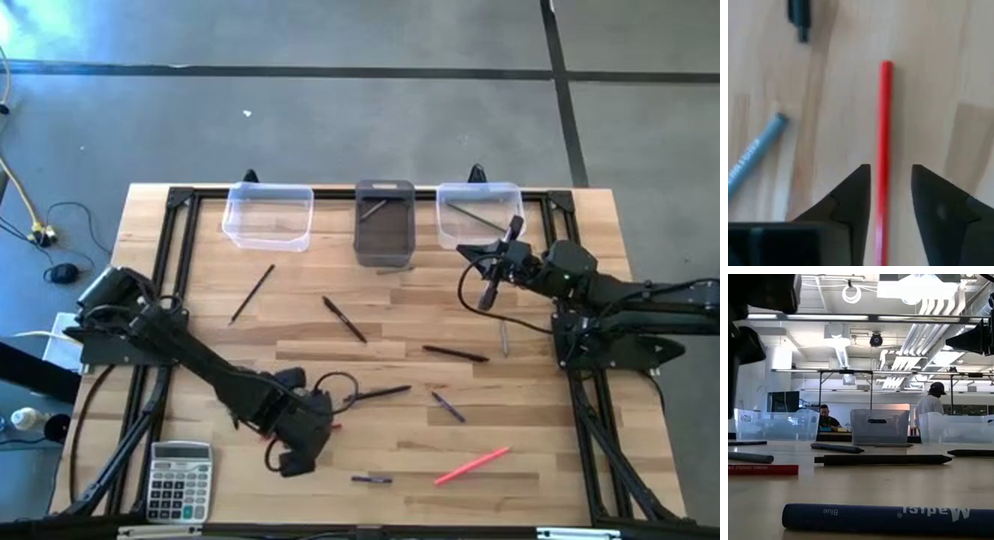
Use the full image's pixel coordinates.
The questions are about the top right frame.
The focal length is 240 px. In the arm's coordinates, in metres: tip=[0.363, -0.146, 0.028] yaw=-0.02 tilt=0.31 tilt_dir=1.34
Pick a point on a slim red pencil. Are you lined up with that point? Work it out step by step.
Slim red pencil: pixel (884, 141)
Going straight down, the gripper lands at: (885, 163)
Gap right in the picture ≈ -0.001 m
Gap up in the picture ≈ 0.014 m
Picture right, in the arm's axes = (cos(yaw), sin(yaw)) = (cos(-0.02), sin(-0.02)) = (1.000, -0.020)
Picture up, in the arm's axes = (-sin(yaw), cos(yaw)) = (0.020, 1.000)
Move = gap right × picture right + gap up × picture up = -0.001 × (1.000, -0.020) + 0.014 × (0.020, 1.000) = (-0.001, 0.014) m
Goal = tip + move = (0.363, -0.146) + (-0.001, 0.014) = (0.362, -0.132) m
Distance to move = √((-0.001)² + 0.014²) = 0.014 m
Lined up (within 0.02 m)? 0.014 < 0.02, so yes
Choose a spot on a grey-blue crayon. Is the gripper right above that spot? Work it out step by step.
Grey-blue crayon: pixel (744, 166)
Going straight down, the gripper lands at: (885, 163)
Gap right in the picture ≈ -0.082 m
Gap up in the picture ≈ 0.000 m
Picture right, in the arm's axes = (cos(yaw), sin(yaw)) = (cos(-0.02), sin(-0.02)) = (1.000, -0.020)
Picture up, in the arm's axes = (-sin(yaw), cos(yaw)) = (0.020, 1.000)
Move = gap right × picture right + gap up × picture up = -0.082 × (1.000, -0.020) + 0.000 × (0.020, 1.000) = (-0.082, 0.002) m
Goal = tip + move = (0.363, -0.146) + (-0.082, 0.002) = (0.281, -0.144) m
Distance to move = √((-0.082)² + 0.002²) = 0.082 m
Lined up (within 0.02 m)? 0.082 ≥ 0.02, so no
